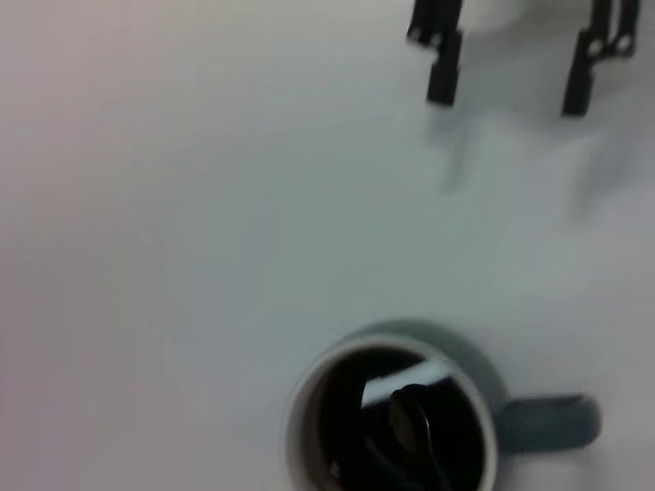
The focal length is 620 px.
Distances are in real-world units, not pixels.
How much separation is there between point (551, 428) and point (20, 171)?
0.990ft

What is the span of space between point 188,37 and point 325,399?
0.658 ft

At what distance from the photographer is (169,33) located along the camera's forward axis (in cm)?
33.2

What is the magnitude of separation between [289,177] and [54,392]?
0.173 metres

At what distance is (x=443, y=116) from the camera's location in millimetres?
282

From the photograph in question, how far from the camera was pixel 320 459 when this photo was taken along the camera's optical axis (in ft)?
0.826

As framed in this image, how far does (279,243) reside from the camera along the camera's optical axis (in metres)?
0.300

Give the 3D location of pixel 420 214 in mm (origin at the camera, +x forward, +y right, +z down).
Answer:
(280, 45, -15)

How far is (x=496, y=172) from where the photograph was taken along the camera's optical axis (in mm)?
272

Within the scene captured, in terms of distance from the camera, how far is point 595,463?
9.80 inches

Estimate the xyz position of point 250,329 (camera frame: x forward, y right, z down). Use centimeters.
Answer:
(30.1, -3.4, 4.0)

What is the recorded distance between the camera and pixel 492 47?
279mm

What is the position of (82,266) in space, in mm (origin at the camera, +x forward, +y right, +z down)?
(335, -127, 10)

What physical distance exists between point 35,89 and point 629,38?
30.3 cm

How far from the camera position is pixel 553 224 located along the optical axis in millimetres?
263

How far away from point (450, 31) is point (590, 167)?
8.9cm

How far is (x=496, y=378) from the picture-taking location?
0.262 meters

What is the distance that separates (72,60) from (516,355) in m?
0.280
